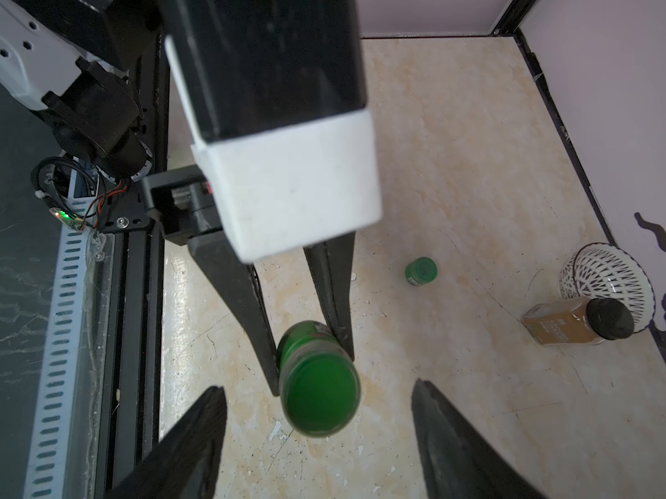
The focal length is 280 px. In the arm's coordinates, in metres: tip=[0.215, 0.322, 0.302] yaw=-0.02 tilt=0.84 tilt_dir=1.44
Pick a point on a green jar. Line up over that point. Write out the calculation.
Green jar: at (320, 381)
Going straight down, the gripper lands at: (312, 392)
Offset right in the image ≈ 0.004 m
Offset up in the image ≈ 0.003 m
Image right, in the arm's axes = (cos(yaw), sin(yaw)) = (cos(-0.02), sin(-0.02)) = (1.000, -0.020)
Image up, in the arm's axes = (-sin(yaw), cos(yaw)) = (0.020, 1.000)
Move = offset right × image right + offset up × image up = 0.004 × (1.000, -0.020) + 0.003 × (0.020, 1.000) = (0.004, 0.003) m
Target = tip + move = (0.215, 0.322) + (0.004, 0.003) = (0.219, 0.325) m
Distance to move = √(0.004² + 0.003²) = 0.005 m
Lined up before the move (within 0.02 m)? 0.005 < 0.02, so yes
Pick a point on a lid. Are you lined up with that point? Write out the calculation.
Lid: at (609, 316)
Going straight down, the gripper lands at: (312, 392)
Offset right in the image ≈ 0.349 m
Offset up in the image ≈ 0.056 m
Image right, in the arm's axes = (cos(yaw), sin(yaw)) = (cos(-0.02), sin(-0.02)) = (1.000, -0.020)
Image up, in the arm's axes = (-sin(yaw), cos(yaw)) = (0.020, 1.000)
Move = offset right × image right + offset up × image up = 0.349 × (1.000, -0.020) + 0.056 × (0.020, 1.000) = (0.350, 0.049) m
Target = tip + move = (0.215, 0.322) + (0.350, 0.049) = (0.565, 0.371) m
Distance to move = √(0.350² + 0.049²) = 0.353 m
Lined up (within 0.02 m)? 0.353 ≥ 0.02, so no
